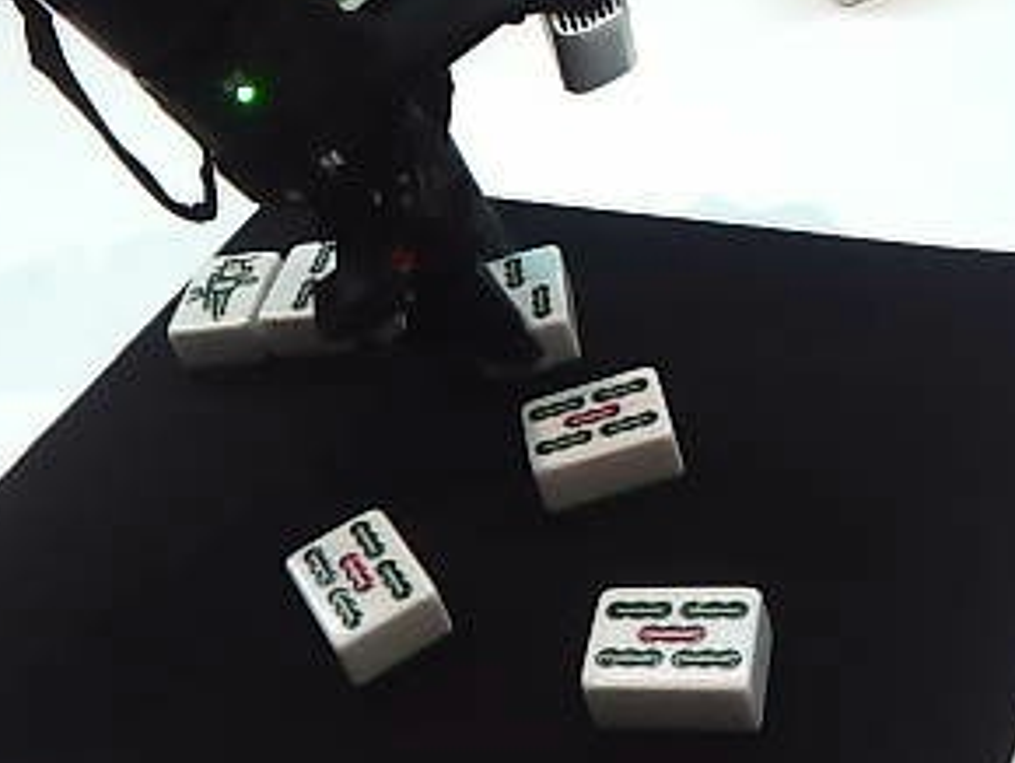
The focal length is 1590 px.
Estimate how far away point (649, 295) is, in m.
0.548
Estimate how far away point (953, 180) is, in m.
0.552
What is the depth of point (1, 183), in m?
0.747
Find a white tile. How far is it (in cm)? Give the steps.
Position in the image: (376, 603)
Opposite edges: (320, 623), (419, 564)
Size in pixels = √((419 − 320)² + (623 − 564)²) = 115 px
True size ≈ 3.2 cm
Depth = focal length × true size ÷ size in pixels = 1590 × 3.2 ÷ 115 = 44.2 cm
